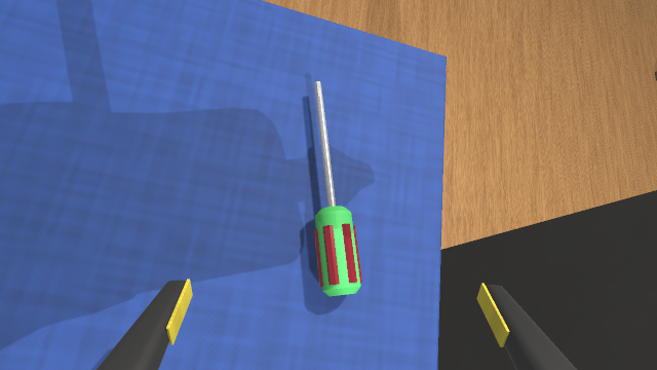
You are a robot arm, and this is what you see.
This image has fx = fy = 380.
Between the screwdriver at (x=335, y=229) and the surface at (x=211, y=61), which is nearer the lens?
The nearer one is the screwdriver at (x=335, y=229).

So how far away from us is the surface at (x=376, y=8) in this picture (meters)?
The camera is 1.284 m from the surface at (x=376, y=8).

Please tell me the depth of the surface at (x=66, y=77) as seen from the camera. Give it in meters.
Approximately 0.194 m.

For the surface at (x=645, y=26) and the surface at (x=158, y=244), whose distance to the camera is larger?
The surface at (x=645, y=26), I'd say.

I'd like the distance from the camera to the surface at (x=640, y=165). Give it in meters.
It's roughly 1.384 m from the lens.

